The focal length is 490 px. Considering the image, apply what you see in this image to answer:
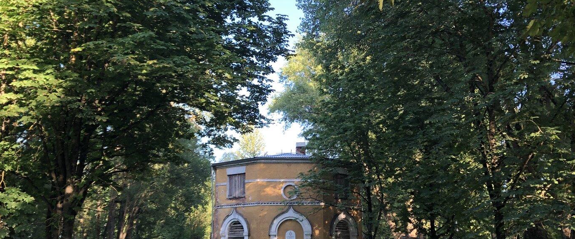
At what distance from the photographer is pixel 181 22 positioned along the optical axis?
584 inches

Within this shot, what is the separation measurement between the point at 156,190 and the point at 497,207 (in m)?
26.8

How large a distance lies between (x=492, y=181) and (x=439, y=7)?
574 cm

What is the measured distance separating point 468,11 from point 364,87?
7.07 metres

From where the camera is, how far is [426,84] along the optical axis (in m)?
19.6

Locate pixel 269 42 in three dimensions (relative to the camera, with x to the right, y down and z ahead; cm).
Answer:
(-65, -277, 1759)

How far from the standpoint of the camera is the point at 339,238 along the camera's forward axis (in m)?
29.3

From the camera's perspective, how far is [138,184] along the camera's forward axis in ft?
114

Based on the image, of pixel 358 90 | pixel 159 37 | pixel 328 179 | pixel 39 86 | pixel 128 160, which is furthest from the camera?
pixel 328 179

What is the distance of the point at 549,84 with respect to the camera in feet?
47.9

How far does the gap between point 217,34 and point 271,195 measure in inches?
602

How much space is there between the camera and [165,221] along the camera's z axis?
143ft

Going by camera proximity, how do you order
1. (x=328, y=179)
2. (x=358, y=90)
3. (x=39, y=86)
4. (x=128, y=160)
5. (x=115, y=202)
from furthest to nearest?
(x=115, y=202)
(x=328, y=179)
(x=358, y=90)
(x=128, y=160)
(x=39, y=86)

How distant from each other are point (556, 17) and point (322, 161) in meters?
20.7

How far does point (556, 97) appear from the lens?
55.9ft

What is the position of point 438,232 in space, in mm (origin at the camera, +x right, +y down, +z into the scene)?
(6887, 5140, 22393)

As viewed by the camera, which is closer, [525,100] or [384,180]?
[525,100]

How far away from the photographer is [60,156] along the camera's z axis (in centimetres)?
1572

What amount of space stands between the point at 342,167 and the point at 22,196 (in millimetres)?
17771

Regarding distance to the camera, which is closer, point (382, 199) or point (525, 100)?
point (525, 100)

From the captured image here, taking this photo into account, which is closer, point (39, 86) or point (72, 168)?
point (39, 86)

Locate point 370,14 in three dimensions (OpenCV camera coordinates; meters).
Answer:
(2.80, -3.52, 16.29)

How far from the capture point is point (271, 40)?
18.0 meters
